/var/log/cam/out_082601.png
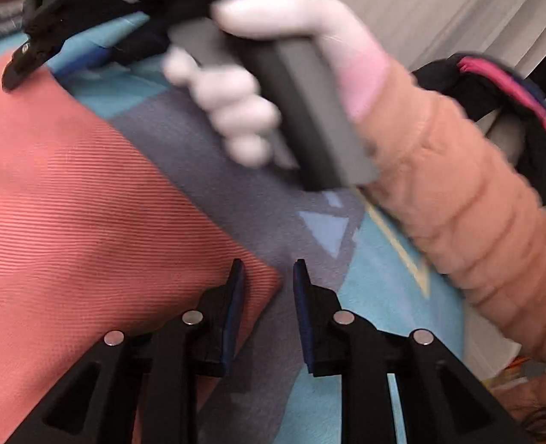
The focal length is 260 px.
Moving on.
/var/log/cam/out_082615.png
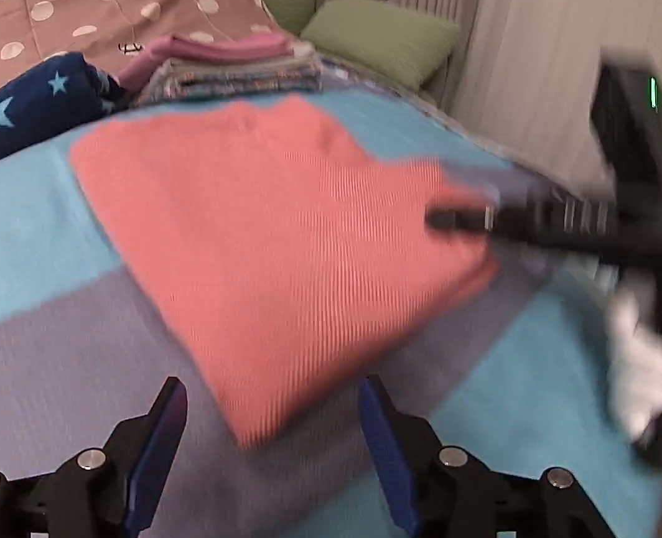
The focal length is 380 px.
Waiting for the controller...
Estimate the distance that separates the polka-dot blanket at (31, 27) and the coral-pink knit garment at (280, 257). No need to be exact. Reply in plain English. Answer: I get 1090 mm.
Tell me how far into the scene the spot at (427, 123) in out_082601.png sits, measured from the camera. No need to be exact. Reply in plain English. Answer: Close to 131 mm.
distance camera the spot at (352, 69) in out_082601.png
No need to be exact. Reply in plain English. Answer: Looks like 112 mm.
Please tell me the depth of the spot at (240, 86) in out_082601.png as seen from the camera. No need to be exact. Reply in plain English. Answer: Maybe 99 mm.
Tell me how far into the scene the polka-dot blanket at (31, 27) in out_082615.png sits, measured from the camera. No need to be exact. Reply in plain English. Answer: Maybe 631 mm.
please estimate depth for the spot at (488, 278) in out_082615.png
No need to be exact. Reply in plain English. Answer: The camera is 240 mm from the spot at (488, 278) in out_082615.png.
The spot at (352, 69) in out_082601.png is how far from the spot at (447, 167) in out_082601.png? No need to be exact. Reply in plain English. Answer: Approximately 86 mm.
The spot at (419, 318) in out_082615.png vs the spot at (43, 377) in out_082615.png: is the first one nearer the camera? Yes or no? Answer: No
